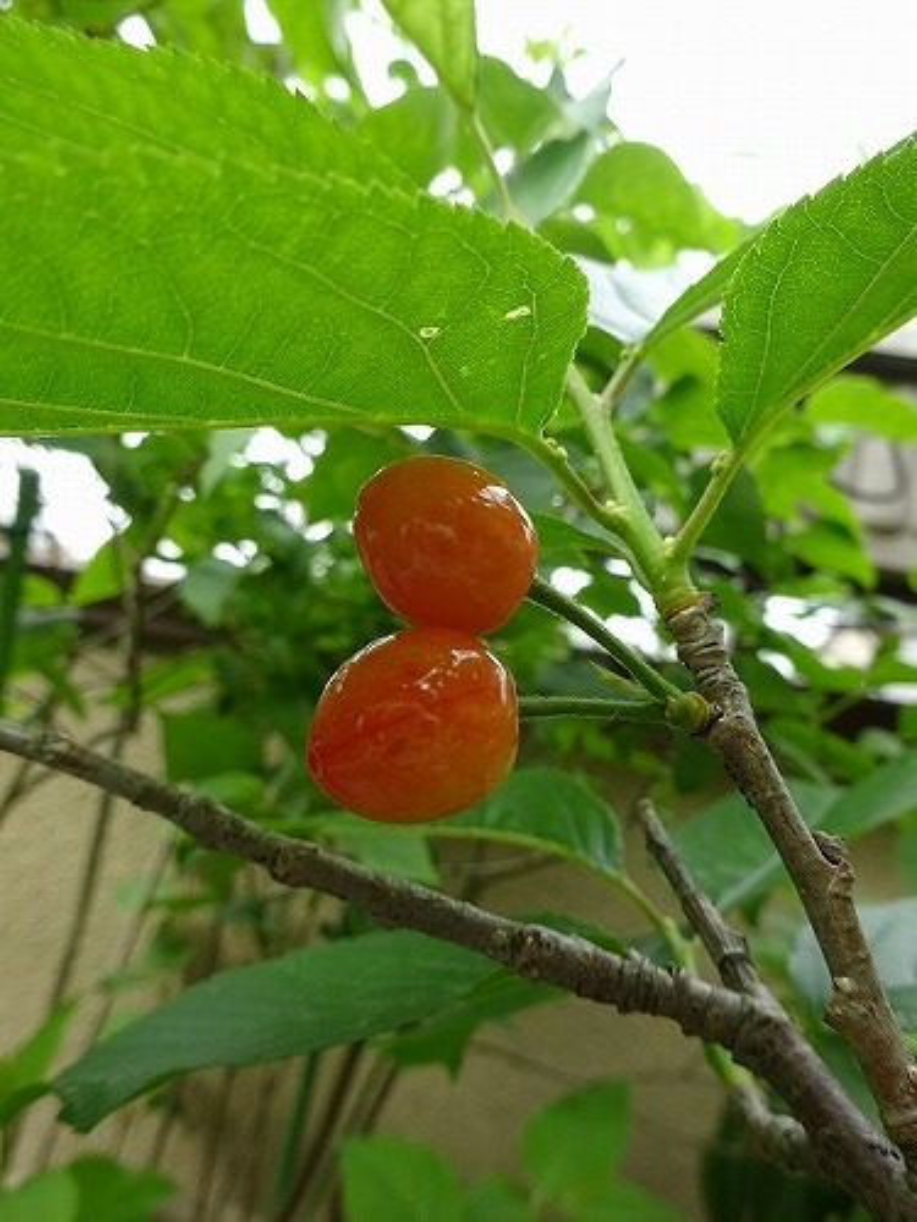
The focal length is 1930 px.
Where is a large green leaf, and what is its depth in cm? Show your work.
Location: (270, 1015)
Endpoints: (55, 1083), (480, 956)
Span in pixels = sqrt((480 - 55)^2 + (1083 - 956)^2) = 444 px
True span: about 6.0 cm
Depth = focal length * true span / span in pixels = 1930 * 6.0 / 444 = 26.1 cm
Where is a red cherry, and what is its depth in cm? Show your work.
Location: (414, 727)
Endpoints: (316, 778), (509, 678)
Span in pixels = sqrt((509 - 316)^2 + (778 - 678)^2) = 217 px
True span: about 2.1 cm
Depth = focal length * true span / span in pixels = 1930 * 2.1 / 217 = 18.7 cm
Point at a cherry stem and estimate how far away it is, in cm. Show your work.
Location: (605, 639)
Endpoints: (534, 582), (678, 700)
Span in pixels = sqrt((678 - 534)^2 + (700 - 582)^2) = 186 px
True span: about 1.8 cm
Depth = focal length * true span / span in pixels = 1930 * 1.8 / 186 = 18.7 cm
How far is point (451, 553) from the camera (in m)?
0.19
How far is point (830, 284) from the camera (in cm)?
19.3
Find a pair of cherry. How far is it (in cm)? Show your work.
Location: (434, 665)
Endpoints: (399, 822), (458, 460)
Span in pixels = sqrt((458 - 399)^2 + (822 - 460)^2) = 367 px
True span: about 3.6 cm
Depth = focal length * true span / span in pixels = 1930 * 3.6 / 367 = 18.9 cm
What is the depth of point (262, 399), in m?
0.17
